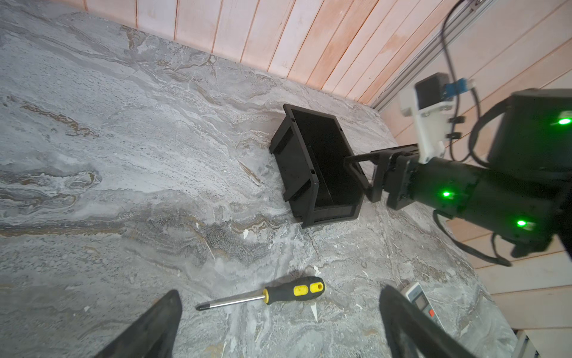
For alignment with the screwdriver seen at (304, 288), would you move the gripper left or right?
right
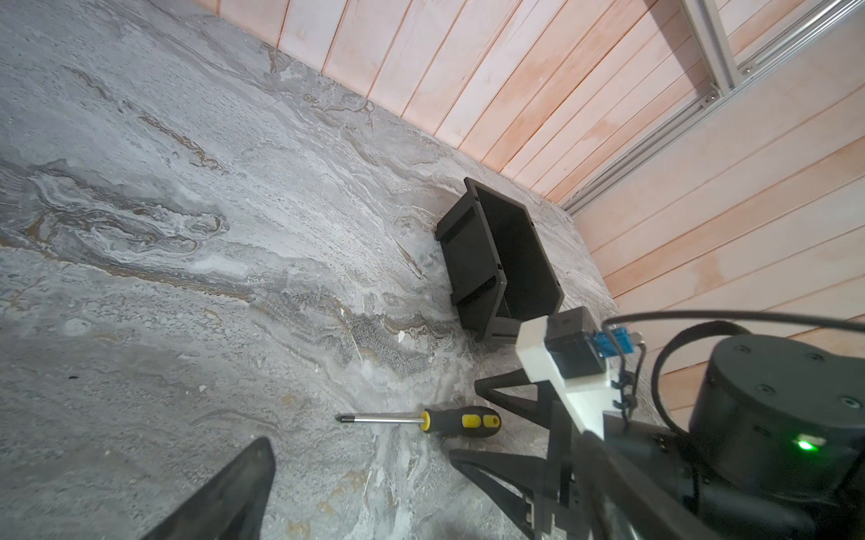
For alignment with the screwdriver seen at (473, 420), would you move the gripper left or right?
right
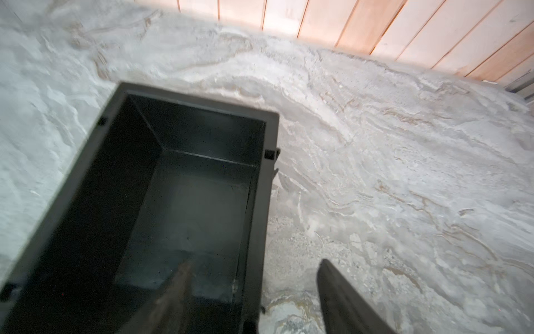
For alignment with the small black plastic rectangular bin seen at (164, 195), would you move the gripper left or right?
left
